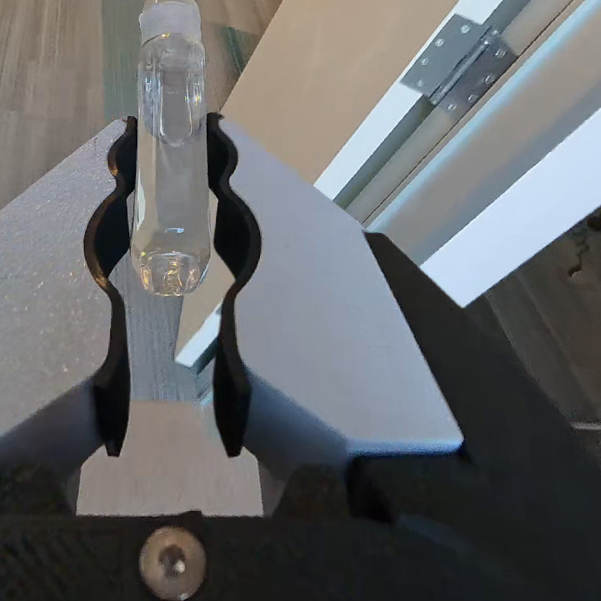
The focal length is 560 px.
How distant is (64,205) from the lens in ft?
0.300

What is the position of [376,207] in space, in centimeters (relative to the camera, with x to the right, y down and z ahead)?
(10.5, -15.1, 89.7)

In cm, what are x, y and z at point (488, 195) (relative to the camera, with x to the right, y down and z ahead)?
(22.6, -14.4, 77.2)

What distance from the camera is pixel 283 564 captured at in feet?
0.187

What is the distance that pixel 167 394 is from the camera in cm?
132.8

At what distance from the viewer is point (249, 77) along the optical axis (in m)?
1.601

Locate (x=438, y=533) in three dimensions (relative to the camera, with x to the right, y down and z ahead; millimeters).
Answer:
(12, 21, 67)

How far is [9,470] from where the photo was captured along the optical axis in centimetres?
6.3

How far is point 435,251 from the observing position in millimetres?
853

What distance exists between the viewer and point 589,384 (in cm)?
221.6

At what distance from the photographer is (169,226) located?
120 millimetres

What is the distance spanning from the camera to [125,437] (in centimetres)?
122.3
